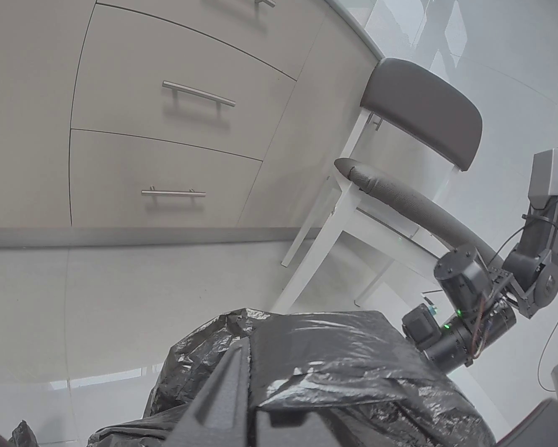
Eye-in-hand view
### the depth at the point at 369,50 (metres)? Number only.
0.543

### So how far away from us is the point at 239,296 in this picture (metres)? Number only.
0.586

### What's the camera's distance to the point at 146,348 (metres)? Number only.
0.343

### Depth reading at the point at 194,200 (metres)? Number only.
0.523

### Find the depth of the point at 331,277. Measure in metres. Number only.
0.890

### Estimate how far from the lens the point at 303,112 is. Measure in metres. Number only.
0.558

### If I'm looking through this camera, how far away is the point at 191,151 (metres)? Number only.
0.443

